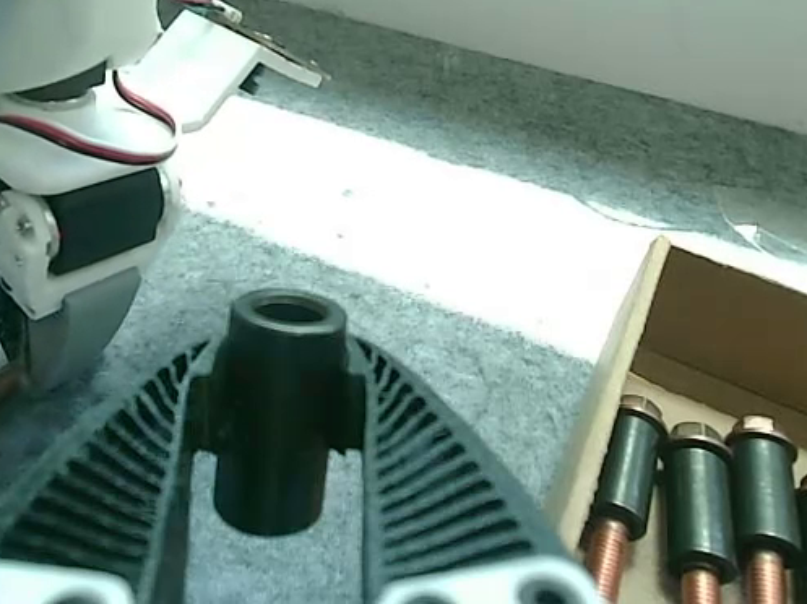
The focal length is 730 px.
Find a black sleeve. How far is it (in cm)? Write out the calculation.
Pixel: (276, 426)
Edge pixels: (270, 536), (300, 291)
Apparent size = sqrt((300 - 270)^2 + (536 - 291)^2) = 247 px
Physical size ≈ 4.1 cm
Depth = focal length * physical size / apparent size = 730 * 4.1 / 247 = 12.1 cm
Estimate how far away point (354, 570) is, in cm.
20.8
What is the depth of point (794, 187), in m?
0.376
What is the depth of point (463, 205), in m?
0.342
